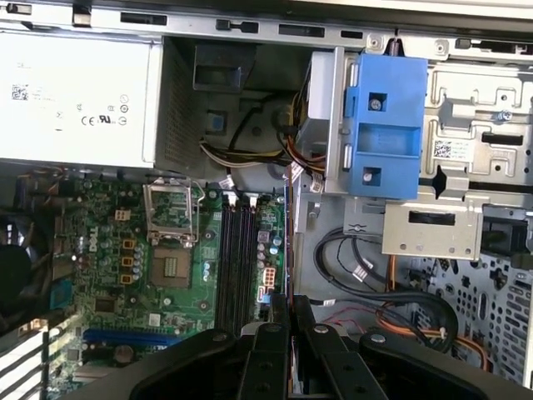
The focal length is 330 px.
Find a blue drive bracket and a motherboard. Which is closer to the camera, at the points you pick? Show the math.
Blue drive bracket: at (384, 110), depth ≈ 19.1 cm
Motherboard: at (141, 250), depth ≈ 34.6 cm
Depths: 19.1 < 34.6
Closer: blue drive bracket
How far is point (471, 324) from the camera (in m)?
0.265
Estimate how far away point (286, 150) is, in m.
0.310
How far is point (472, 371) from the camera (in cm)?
8.7
